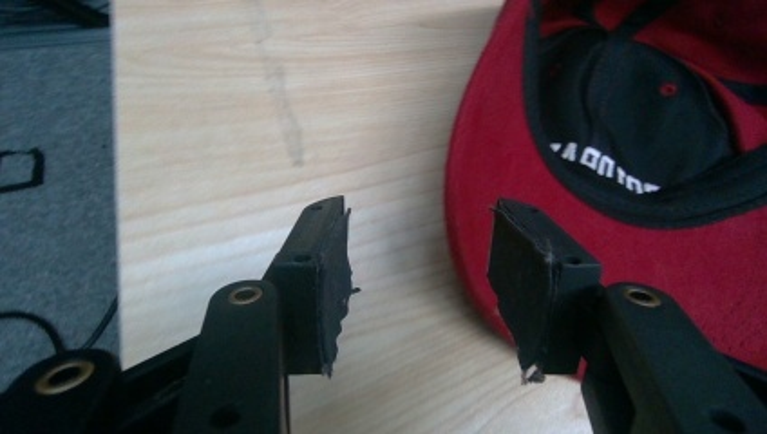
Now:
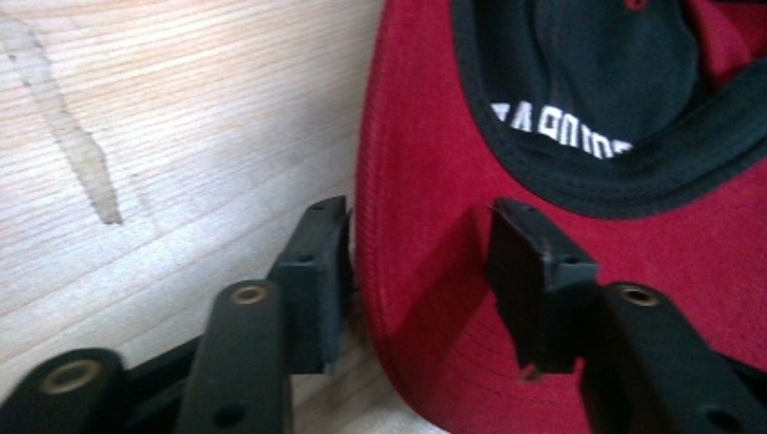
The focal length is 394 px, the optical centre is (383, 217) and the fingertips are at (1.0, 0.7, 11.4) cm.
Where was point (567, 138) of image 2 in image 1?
[603, 171]
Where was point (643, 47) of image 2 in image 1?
[674, 122]
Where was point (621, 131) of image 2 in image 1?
[652, 177]
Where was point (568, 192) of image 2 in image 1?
[598, 200]
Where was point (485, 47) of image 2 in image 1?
[547, 105]
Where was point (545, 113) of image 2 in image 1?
[587, 151]
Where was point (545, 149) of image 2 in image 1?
[584, 172]
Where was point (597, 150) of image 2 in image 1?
[630, 187]
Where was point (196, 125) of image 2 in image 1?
[352, 124]
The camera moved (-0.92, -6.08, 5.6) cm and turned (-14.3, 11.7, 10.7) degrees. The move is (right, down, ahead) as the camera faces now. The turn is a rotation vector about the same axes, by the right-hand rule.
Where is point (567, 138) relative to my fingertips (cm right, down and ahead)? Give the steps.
In image 1: (603, 171)
Lens distortion: small
Corrected for the turn = (603, 171) rotated by (14.3, -11.7, -10.7) degrees = (498, 42)
Disparity in y = 42 - 138 = -96 px
Pixels from centre = 42 - 217 = -175 px
Depth = (focal length × move down - pixels from centre × move ahead) / disparity = (394 × (-6.08) - (-175) × 5.6) / (-96) = (-2395.52 - (-980)) / (-96) = -1415.52 / (-96) = 14.7 cm
Right of the camera = (x - centre x) × depth / focal length = (567 - 383) × 14.7 / 394 = 6.9 cm
Down from the camera = (y - centre y) × depth / focal length = (138 - 217) × 14.7 / 394 = -2.9 cm
From the fingertips = (right, down, depth) - fingertips = (6.9, -2.9, 14.7) - (1.0, 0.7, 11.4) = (5.9, -3.6, 3.3) cm
Between the fingers? no
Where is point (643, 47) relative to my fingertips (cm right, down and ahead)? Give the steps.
In image 1: (674, 122)
Lens distortion: small
Corrected for the turn = (674, 122) rotated by (14.3, -11.7, -10.7) degrees = (558, -19)
Disparity in x = 558 - 643 = -85 px
Pixels from centre = 558 - 383 = 175 px
Depth = (focal length × move right - pixels from centre × move ahead) / disparity = (394 × (-0.92) - 175 × 5.6) / (-85) = (-362.48 - 980) / (-85) = -1342.48 / (-85) = 15.8 cm
Right of the camera = (x - centre x) × depth / focal length = (643 - 383) × 15.8 / 394 = 10.4 cm
Down from the camera = (y - centre y) × depth / focal length = (47 - 217) × 15.8 / 394 = -6.8 cm
From the fingertips = (right, down, depth) - fingertips = (10.4, -6.8, 15.8) - (1.0, 0.7, 11.4) = (9.4, -7.5, 4.4) cm
Between the fingers? no
